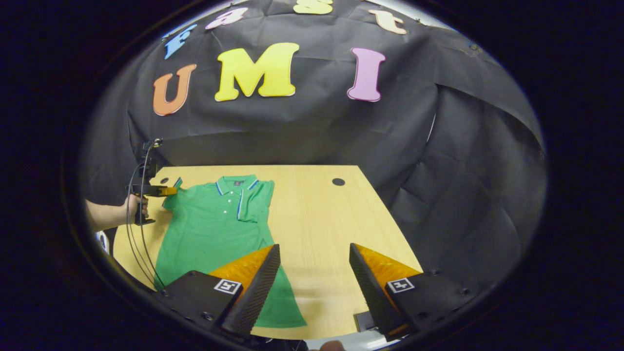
> In this picture, how far from the camera is the surface at [413, 185]? A rough figure will do. Reply in plain English.
I'd estimate 78 centimeters.
> Q: distance between the surface at [282, 115] and the surface at [418, 91]? A rough figure will do. Reply in plain English.
About 67 centimeters.
> How far would I have to move to get from the surface at [262, 153] to the surface at [308, 248] in a straight line? A rough figure will do. Reply in plain English.
52 centimeters or so.
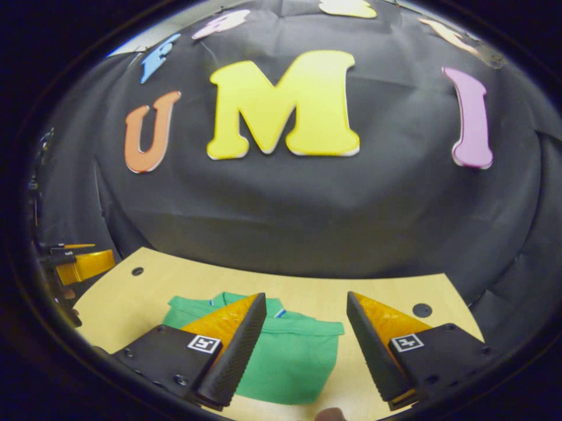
> In this picture, how far from the camera is the surface at [272, 233]? A rough figure will do. Reply in plain English.
I'd estimate 46 centimeters.
> Q: distance between the surface at [272, 233] and the surface at [266, 295]? A rough figure will do. Reply in plain English.
About 18 centimeters.
> How far would I have to move to get from the surface at [242, 328] to the surface at [315, 118] in a straight line? A rough figure will do. Reply in plain English.
40 centimeters or so.
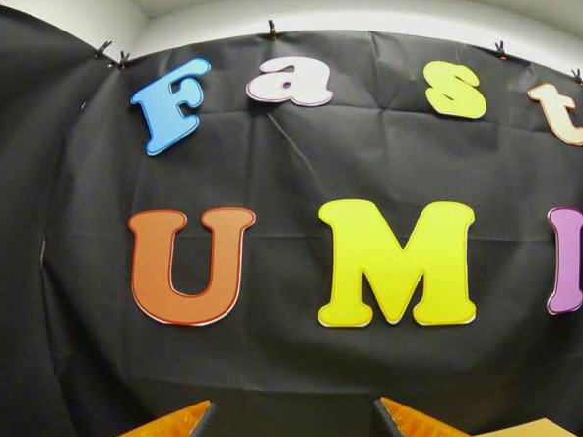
> In this picture, how far from the camera is the surface at [556, 343]? A rough figure will do. Reply in plain English.
I'd estimate 50 centimeters.
> Q: distance between the surface at [390, 361] and the surface at [71, 199]? A rough figure will do. Reply in plain English.
About 88 centimeters.
> How far would I have to move to get from the surface at [148, 256] to the surface at [556, 343] in a straight line? A rough figure will do. Reply in plain English.
102 centimeters or so.
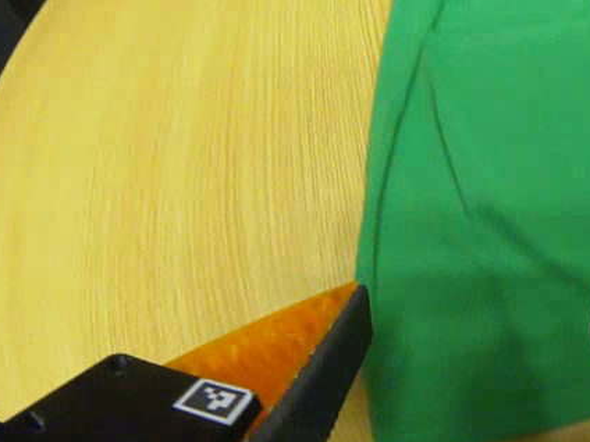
> In this picture, how far from the camera is the surface at [288, 211]? A rough figure will do. Reply in plain English.
I'd estimate 25 centimeters.
> Q: distance between the surface at [214, 88] and the surface at [277, 384]? A rough figure will do. Reply in plain English.
About 25 centimeters.
> How far would I have to move to get from the surface at [407, 414] to the surface at [272, 384] in a straight line? A rough figure will do. Reply in plain English.
11 centimeters or so.
